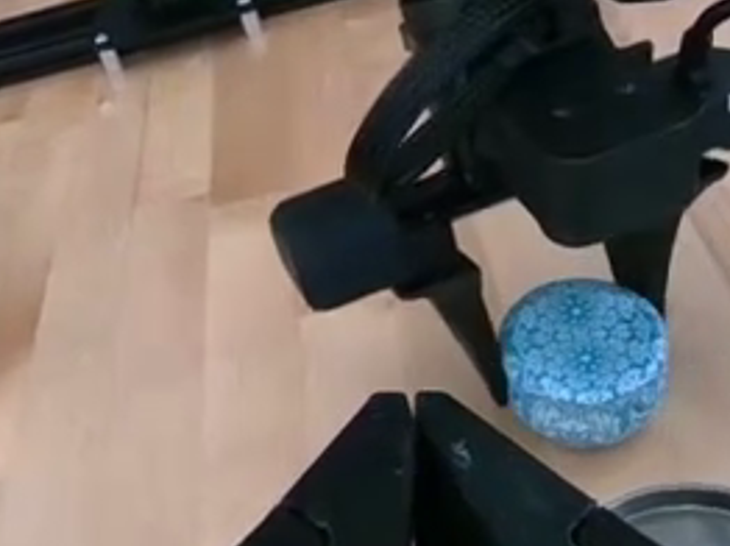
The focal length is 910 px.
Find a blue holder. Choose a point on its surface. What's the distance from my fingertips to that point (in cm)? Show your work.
Where the fingertips would meet: pixel (404, 433), depth ≈ 11.0 cm
Blue holder: pixel (586, 349), depth ≈ 33.9 cm
Forward = object depth − fingertip depth = 33.9 − 11.0 = 22.9 cm
Right of the fingertips ≈ 9.0 cm
Down from the fingertips ≈ 0.9 cm
Distance = √(forward² + right² + down²) = √(22.9² + 9.0² + 0.9²) = 24.6 cm
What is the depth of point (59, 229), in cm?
54.2
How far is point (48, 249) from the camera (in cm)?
52.8
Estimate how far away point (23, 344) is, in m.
0.475
